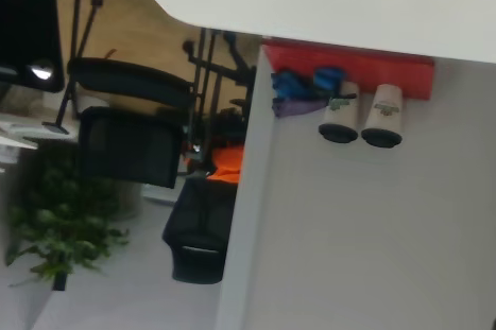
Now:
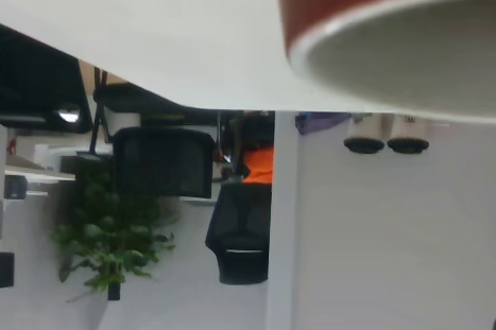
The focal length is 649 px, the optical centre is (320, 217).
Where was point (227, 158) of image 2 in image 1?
[196, 148]
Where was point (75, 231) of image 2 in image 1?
[28, 215]
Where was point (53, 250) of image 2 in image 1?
[2, 232]
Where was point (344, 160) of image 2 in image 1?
[317, 149]
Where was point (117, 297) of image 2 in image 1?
[62, 288]
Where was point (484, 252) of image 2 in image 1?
[445, 252]
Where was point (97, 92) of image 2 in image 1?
[71, 63]
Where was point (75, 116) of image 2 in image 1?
[48, 73]
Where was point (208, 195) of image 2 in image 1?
[172, 186]
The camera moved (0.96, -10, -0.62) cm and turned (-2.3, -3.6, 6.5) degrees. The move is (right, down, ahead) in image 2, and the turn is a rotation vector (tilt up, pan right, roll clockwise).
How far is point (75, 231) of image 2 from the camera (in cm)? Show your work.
Match in image 1: (28, 215)
Lens distortion: small
Corrected for the turn = (28, 215) rotated by (2.3, 3.6, -6.5) degrees = (76, 219)
Parallax in y = 219 − 231 = -12 px
Pixels from centre = 219 − 217 = 2 px
Depth = (focal length × move down − pixels from centre × move ahead) / parallax = (649 × (-10) − 2 × (-0.62)) / (-12) = (-6490 − (-1.24)) / (-12) = -6488.76 / (-12) = 540.7 cm
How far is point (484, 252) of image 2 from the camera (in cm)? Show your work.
Match in image 1: (445, 252)
Lens distortion: small
Corrected for the turn = (445, 252) rotated by (2.3, 3.6, -6.5) degrees = (489, 209)
Parallax in y = 209 − 252 = -43 px
Pixels from centre = 209 − 217 = -8 px
Depth = (focal length × move down − pixels from centre × move ahead) / parallax = (649 × (-10) − (-8) × (-0.62)) / (-43) = (-6490 − 4.96) / (-43) = -6494.96 / (-43) = 151.0 cm
